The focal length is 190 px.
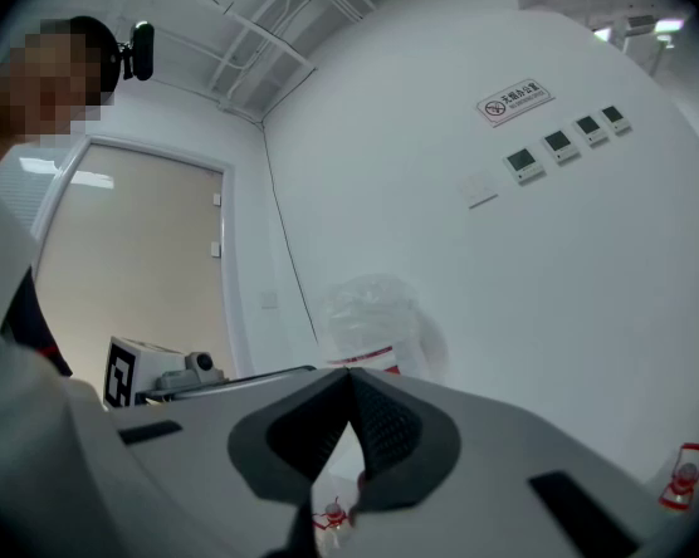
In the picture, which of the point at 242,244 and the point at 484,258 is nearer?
the point at 484,258

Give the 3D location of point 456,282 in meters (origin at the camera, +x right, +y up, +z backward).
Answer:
(0.279, -0.009, -0.455)

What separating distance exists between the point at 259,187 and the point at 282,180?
0.23 metres

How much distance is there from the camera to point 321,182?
0.79m

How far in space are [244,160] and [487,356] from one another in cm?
166.3

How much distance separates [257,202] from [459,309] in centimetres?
119.5

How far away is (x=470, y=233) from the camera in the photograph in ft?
1.41

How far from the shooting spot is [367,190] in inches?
24.93

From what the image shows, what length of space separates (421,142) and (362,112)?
35.1 cm

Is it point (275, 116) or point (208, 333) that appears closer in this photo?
point (208, 333)

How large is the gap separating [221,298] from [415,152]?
1003 millimetres

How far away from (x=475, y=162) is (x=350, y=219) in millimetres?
446

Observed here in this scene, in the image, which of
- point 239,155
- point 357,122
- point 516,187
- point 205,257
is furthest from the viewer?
point 239,155

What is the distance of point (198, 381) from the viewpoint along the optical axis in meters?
0.13

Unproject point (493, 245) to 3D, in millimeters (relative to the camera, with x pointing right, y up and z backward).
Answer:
(353, 81, -397)

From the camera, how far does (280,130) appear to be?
1077 millimetres

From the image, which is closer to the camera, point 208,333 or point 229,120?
point 208,333

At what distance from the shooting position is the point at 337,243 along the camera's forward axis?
718mm

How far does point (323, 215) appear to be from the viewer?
770mm

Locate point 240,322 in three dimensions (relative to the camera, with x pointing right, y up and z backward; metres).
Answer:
(-0.508, -0.204, -0.806)

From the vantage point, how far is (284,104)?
3.571 feet

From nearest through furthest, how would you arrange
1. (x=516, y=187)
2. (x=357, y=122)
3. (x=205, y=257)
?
(x=516, y=187), (x=357, y=122), (x=205, y=257)

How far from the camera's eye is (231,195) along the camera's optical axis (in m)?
0.98
